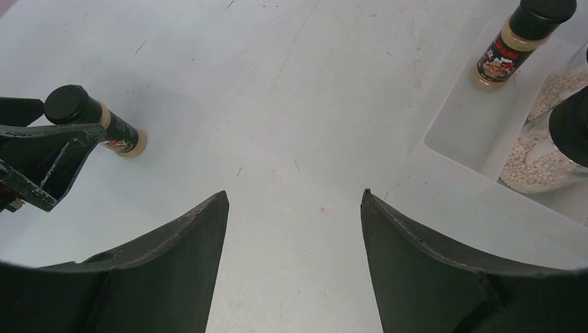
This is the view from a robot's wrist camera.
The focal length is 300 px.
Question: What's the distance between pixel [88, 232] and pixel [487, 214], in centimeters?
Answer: As the crow flies, pixel [88, 232] to pixel [487, 214] is 43.9 cm.

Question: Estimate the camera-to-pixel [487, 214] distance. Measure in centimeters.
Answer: In this image, the depth of pixel [487, 214] is roughly 30.4 cm.

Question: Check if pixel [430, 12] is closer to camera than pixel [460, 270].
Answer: no

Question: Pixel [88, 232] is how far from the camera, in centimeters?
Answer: Pixel [88, 232] sits 34.6 cm from the camera.

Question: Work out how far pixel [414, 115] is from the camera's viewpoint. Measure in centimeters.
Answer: The z-distance from the camera to pixel [414, 115] is 34.5 cm.

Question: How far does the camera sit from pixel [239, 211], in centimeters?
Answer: Seen from the camera, pixel [239, 211] lies at a depth of 33.4 cm.

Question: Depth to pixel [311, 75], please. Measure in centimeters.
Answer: In camera coordinates, pixel [311, 75] has a depth of 37.6 cm.

